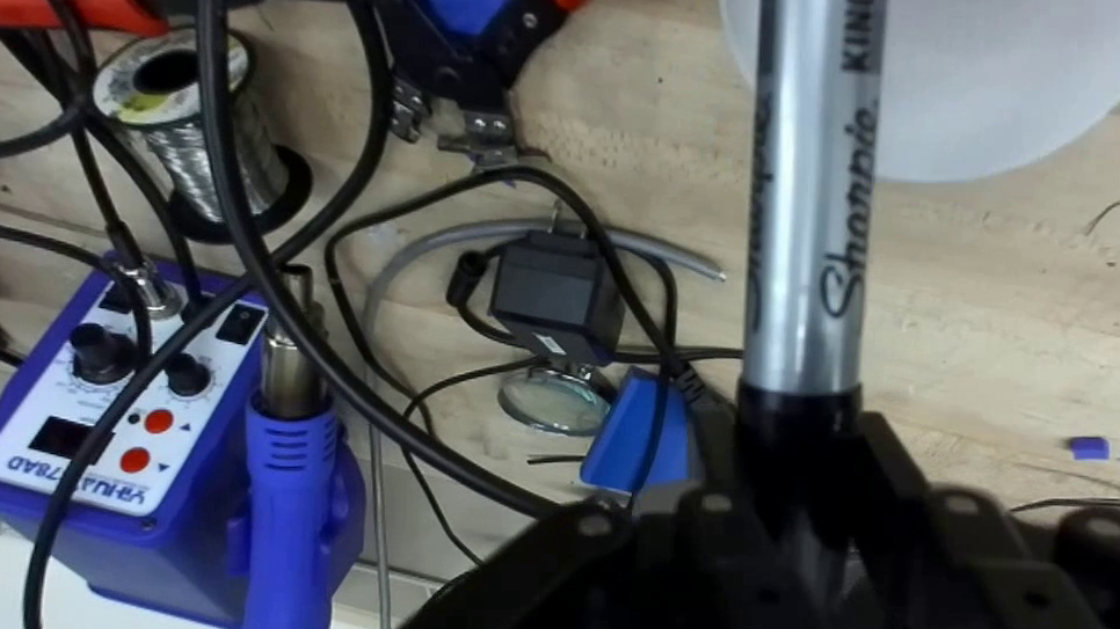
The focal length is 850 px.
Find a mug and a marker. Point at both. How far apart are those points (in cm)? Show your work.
Mug: pixel (1016, 89), depth ≈ 15.6 cm
Marker: pixel (812, 226), depth ≈ 13.7 cm
Gap in the image plane ≈ 5.0 cm
Depth gap = 15.6 − 13.7 = 1.9 cm
Straight-line distance = √(gap in the image plane² + depth gap²) = √(5.0² + 1.9²) = 5.3 cm
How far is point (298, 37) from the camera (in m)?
0.289
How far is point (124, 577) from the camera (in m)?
0.409
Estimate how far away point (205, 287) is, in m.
0.409
